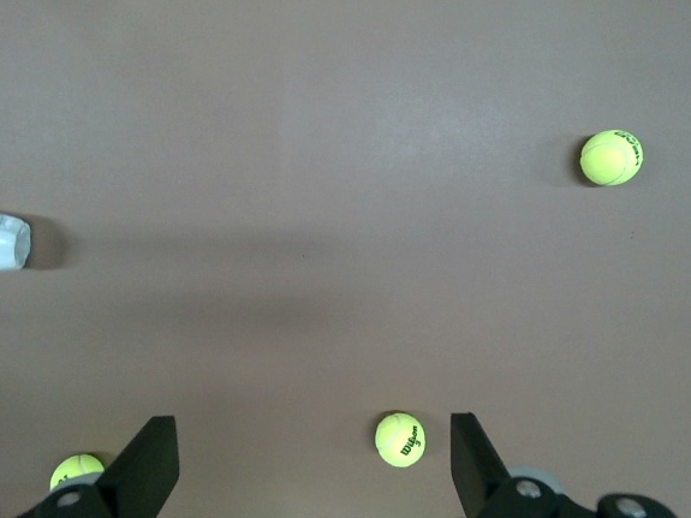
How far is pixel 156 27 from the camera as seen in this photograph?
0.57 meters

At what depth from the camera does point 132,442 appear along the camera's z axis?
0.474ft

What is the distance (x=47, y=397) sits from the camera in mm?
678

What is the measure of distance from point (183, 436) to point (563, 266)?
0.59 metres

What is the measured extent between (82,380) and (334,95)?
21.20 inches

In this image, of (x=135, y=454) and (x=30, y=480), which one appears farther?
(x=30, y=480)

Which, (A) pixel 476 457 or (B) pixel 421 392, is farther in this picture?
(B) pixel 421 392

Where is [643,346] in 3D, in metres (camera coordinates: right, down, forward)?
(0.414, 0.122, 0.642)

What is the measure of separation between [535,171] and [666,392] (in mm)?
371

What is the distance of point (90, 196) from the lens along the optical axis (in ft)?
2.03

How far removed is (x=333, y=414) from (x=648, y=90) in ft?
1.96

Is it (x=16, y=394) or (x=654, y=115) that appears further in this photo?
(x=16, y=394)

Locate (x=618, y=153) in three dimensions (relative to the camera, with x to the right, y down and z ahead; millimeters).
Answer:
(321, -124, 540)

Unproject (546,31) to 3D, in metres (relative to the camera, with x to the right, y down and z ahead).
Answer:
(0.248, -0.281, 0.567)

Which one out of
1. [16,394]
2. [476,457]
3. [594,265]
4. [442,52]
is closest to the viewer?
[476,457]

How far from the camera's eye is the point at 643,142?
0.59m

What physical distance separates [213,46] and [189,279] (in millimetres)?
306

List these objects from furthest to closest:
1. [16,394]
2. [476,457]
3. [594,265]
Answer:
[16,394]
[594,265]
[476,457]

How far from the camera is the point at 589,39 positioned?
1.861 feet

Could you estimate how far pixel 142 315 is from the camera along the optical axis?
25.61 inches

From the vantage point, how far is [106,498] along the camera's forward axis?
115 millimetres

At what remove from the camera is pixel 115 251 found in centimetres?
63.4

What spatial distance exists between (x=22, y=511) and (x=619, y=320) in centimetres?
92.8
